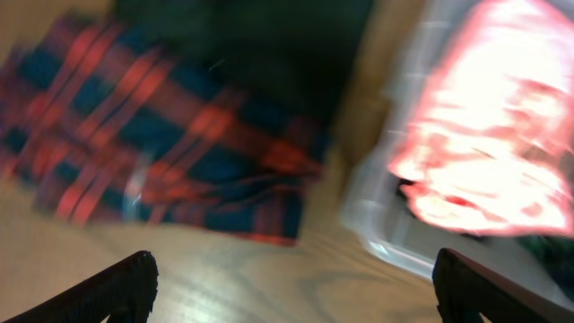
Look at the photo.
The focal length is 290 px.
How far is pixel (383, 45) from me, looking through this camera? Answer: 37 cm
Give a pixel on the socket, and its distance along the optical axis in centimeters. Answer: No socket in view, so I can't say.
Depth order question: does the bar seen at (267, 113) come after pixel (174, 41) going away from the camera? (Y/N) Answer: I can't find the bar in this picture.
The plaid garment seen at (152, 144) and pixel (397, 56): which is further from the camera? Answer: Pixel (397, 56)
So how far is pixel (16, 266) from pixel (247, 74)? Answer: 30 cm
